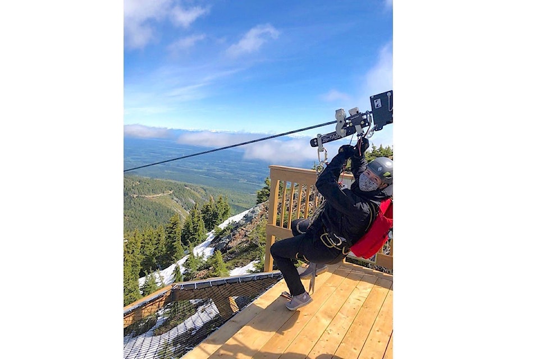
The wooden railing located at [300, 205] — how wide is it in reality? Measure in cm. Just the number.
189.9
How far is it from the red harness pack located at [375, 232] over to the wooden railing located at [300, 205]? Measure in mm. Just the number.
1860
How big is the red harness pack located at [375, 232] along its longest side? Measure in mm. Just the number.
489
